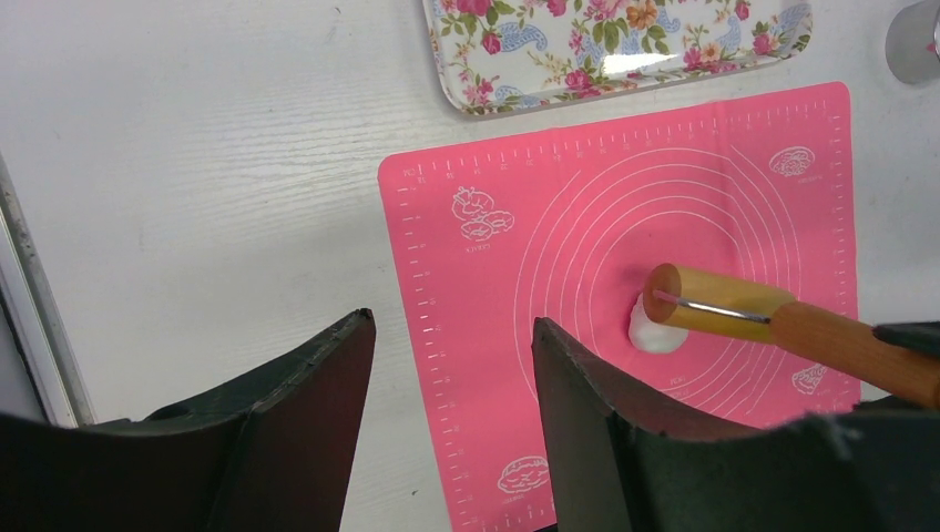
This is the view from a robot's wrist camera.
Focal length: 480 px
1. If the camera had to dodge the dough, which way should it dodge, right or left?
Left.
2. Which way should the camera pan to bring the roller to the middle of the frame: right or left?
Right.
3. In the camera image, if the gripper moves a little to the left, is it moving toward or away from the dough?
Away from.
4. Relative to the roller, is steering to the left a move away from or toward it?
Away from.
